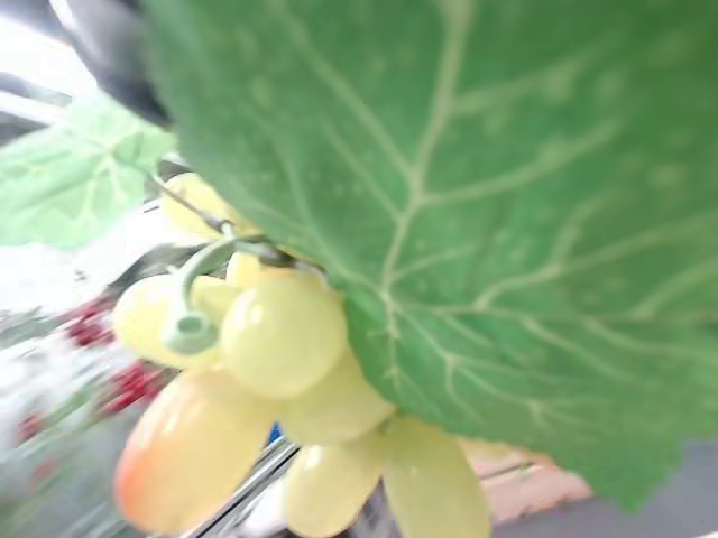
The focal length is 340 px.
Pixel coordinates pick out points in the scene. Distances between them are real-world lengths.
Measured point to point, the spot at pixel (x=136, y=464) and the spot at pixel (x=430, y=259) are 95 mm apart.
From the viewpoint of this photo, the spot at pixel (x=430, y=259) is 68 mm away.
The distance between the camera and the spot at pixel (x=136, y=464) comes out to 91 mm.
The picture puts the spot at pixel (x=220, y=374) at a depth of 96 mm.
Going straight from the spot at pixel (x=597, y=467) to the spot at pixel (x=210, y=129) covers 123 mm.
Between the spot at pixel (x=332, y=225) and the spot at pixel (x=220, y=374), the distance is 56 mm.
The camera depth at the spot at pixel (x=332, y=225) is 75 mm.
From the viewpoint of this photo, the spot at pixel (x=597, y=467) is 87 mm away.
